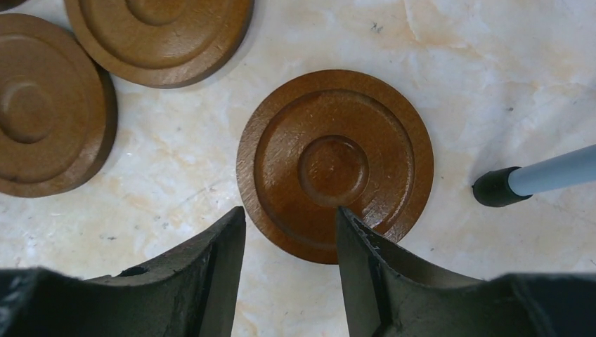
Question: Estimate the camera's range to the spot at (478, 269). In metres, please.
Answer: 0.179

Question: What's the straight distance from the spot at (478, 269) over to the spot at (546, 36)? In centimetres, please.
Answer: 13.6

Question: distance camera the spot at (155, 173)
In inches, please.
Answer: 7.5

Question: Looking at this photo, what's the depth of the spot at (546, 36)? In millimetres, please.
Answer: 163

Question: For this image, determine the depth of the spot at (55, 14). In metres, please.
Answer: 0.184

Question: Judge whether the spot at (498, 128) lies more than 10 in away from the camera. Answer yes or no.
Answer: no

